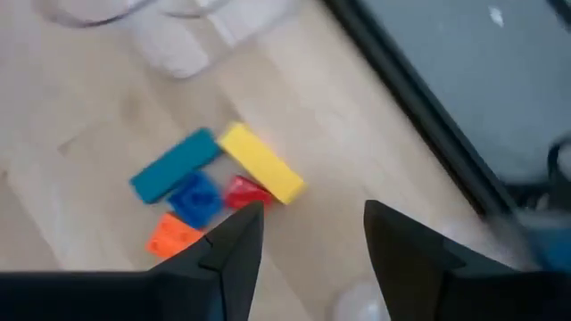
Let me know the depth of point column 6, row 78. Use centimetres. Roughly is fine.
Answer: 24 cm
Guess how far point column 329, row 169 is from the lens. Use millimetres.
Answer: 236 mm
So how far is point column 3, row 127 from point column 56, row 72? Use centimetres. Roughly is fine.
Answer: 6 cm
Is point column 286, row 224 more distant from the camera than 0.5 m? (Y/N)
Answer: N
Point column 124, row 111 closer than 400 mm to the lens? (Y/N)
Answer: Y
